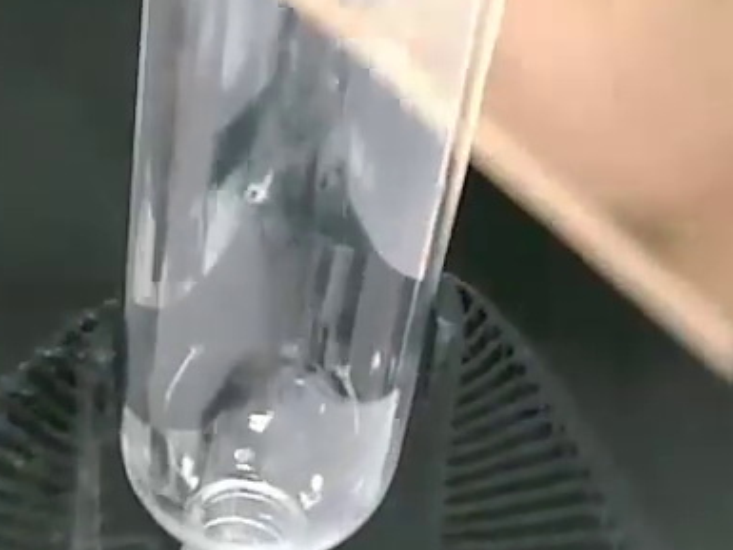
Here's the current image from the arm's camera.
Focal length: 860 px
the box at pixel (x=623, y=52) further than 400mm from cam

no

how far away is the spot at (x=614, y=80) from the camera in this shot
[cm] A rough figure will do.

I'd say 24cm.

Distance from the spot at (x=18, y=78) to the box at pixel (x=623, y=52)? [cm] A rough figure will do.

roughly 16cm

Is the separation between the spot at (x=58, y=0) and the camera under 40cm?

yes

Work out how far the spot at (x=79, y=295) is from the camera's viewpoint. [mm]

About 230mm from the camera.

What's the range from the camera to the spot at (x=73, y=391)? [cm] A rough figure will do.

Somewhere near 11cm.

